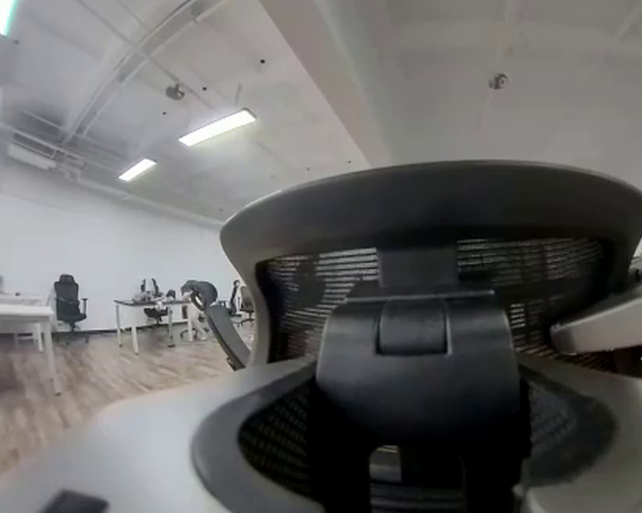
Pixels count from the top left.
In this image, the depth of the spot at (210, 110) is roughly 3.154 metres.
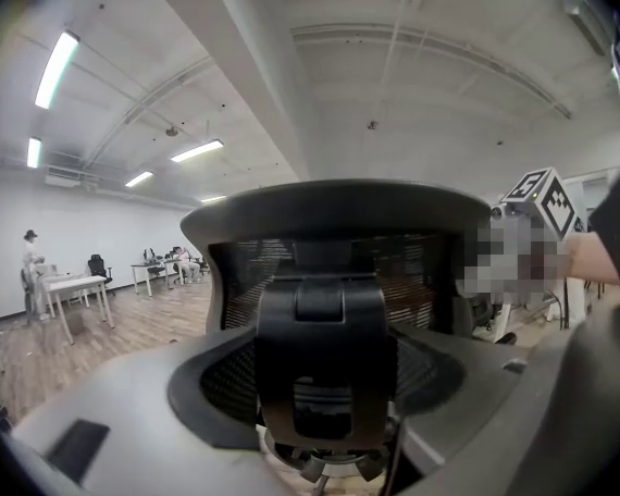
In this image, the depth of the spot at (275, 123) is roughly 1.235 metres.
